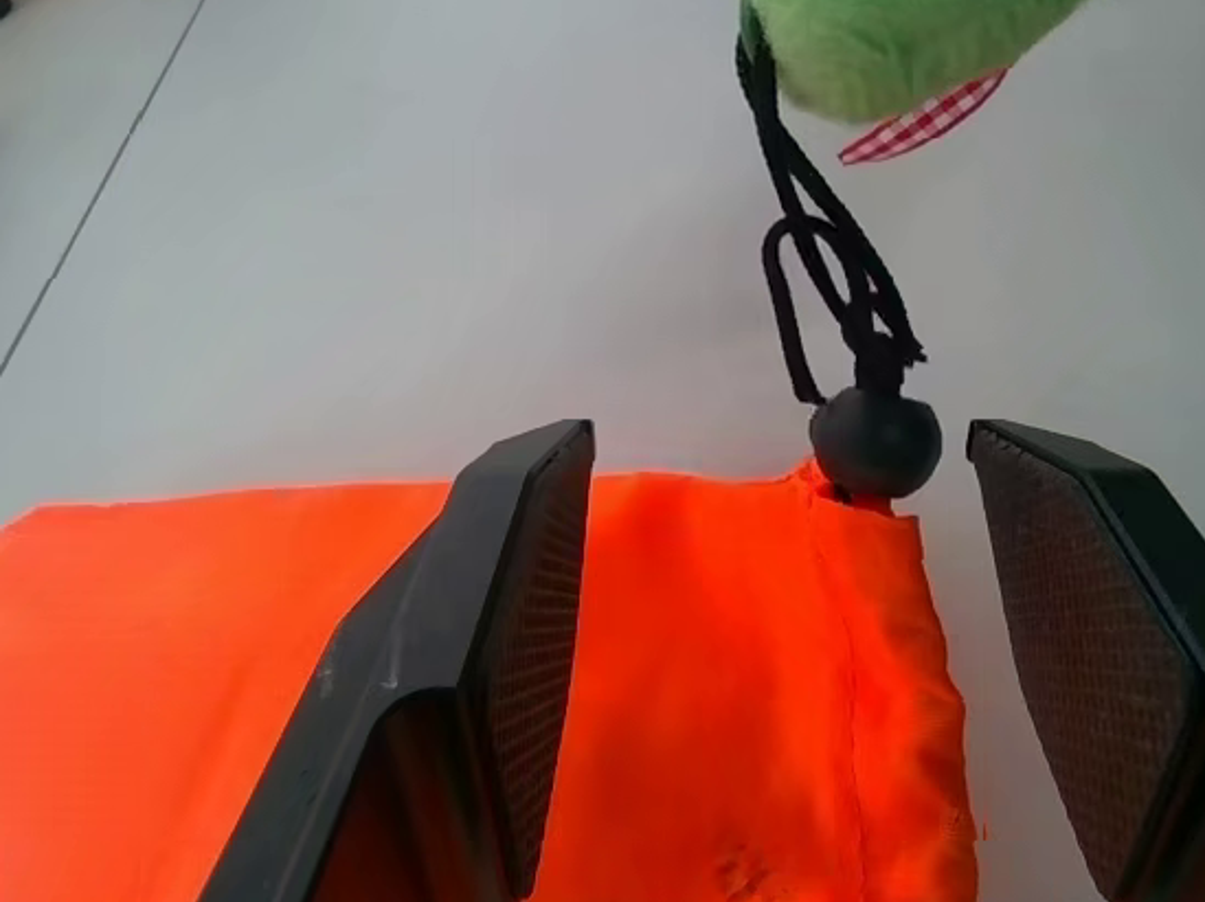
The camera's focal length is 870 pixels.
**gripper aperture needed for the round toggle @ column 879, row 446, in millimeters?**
16 mm

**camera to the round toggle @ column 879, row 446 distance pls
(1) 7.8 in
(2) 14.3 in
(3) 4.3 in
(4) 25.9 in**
3

